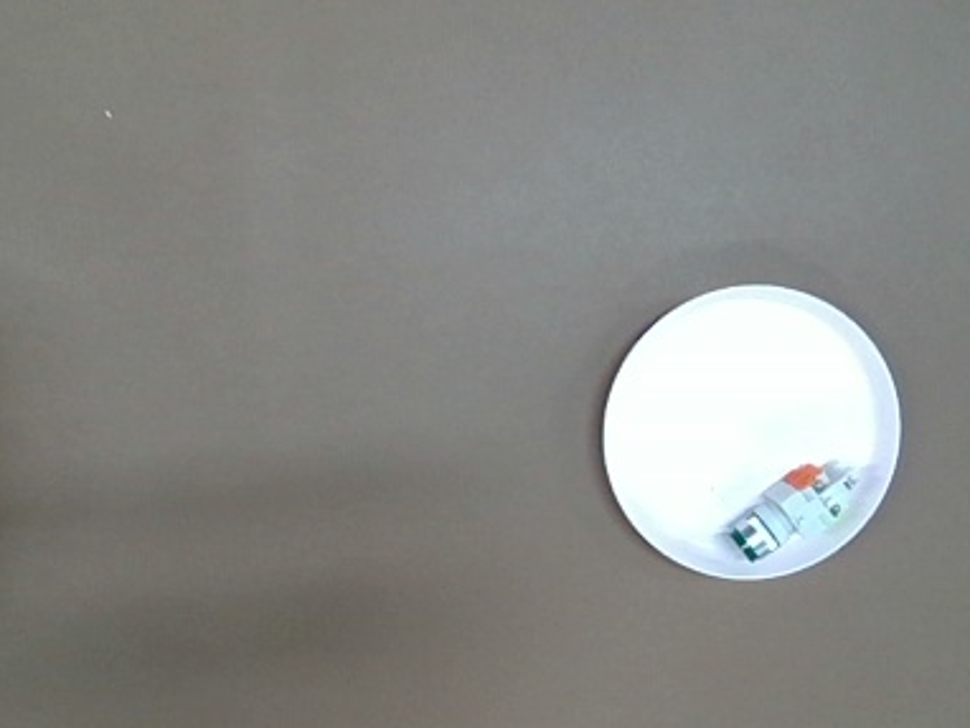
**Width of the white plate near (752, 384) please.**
roughly 183 mm

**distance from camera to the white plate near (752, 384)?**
roughly 616 mm

